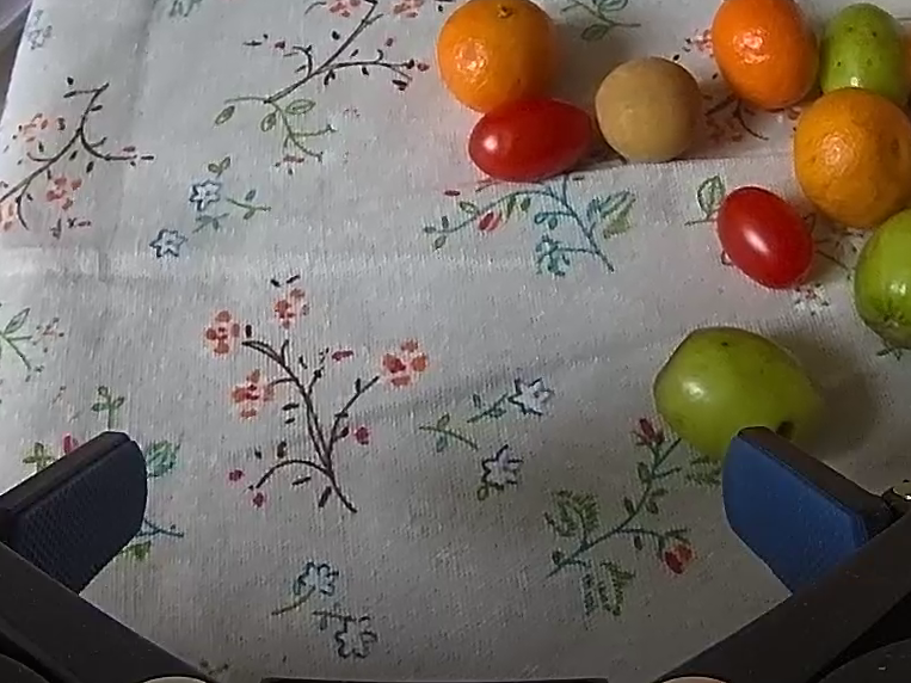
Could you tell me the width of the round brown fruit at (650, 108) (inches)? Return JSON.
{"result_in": 1.0}
